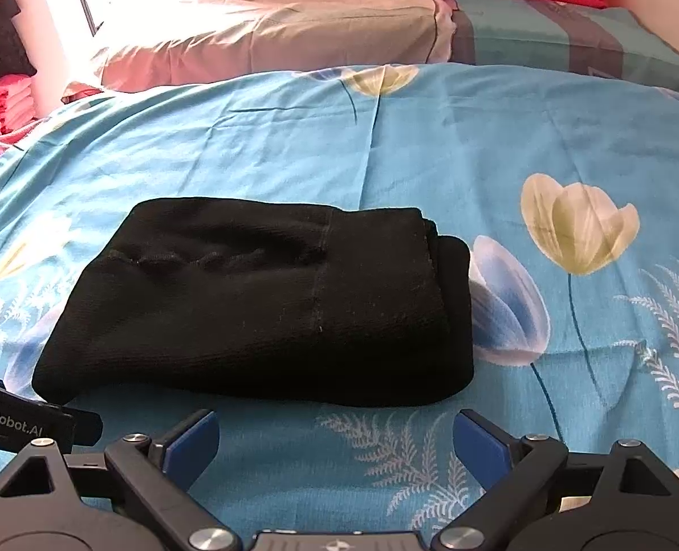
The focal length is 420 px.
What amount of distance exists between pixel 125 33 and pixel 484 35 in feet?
3.51

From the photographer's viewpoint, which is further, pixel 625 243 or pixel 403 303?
pixel 625 243

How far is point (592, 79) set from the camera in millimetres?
530

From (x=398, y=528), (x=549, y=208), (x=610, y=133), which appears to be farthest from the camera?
(x=610, y=133)

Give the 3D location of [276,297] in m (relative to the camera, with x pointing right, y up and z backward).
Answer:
(-0.036, -0.012, -0.243)

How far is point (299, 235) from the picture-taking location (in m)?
0.28

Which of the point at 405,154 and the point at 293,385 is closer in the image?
the point at 293,385

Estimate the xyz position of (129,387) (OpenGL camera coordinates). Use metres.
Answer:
(-0.144, -0.074, -0.260)

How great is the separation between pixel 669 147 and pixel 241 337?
54.0 centimetres

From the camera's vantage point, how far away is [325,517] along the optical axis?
0.19 metres

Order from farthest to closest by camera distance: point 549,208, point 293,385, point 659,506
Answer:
point 549,208, point 293,385, point 659,506

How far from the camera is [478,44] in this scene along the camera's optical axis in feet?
2.94

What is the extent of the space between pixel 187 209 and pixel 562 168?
361 mm

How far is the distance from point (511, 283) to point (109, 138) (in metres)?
0.60

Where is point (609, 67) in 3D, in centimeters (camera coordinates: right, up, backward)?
(69.5, 55.7, -84.4)

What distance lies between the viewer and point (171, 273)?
284 mm

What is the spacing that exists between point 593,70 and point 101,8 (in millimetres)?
2359

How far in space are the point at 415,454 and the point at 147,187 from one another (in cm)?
44.1

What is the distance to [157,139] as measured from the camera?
553 mm

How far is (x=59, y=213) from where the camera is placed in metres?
0.48

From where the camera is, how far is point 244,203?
1.065 ft

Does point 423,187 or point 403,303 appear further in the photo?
point 423,187

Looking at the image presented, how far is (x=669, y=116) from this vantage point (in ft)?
1.50
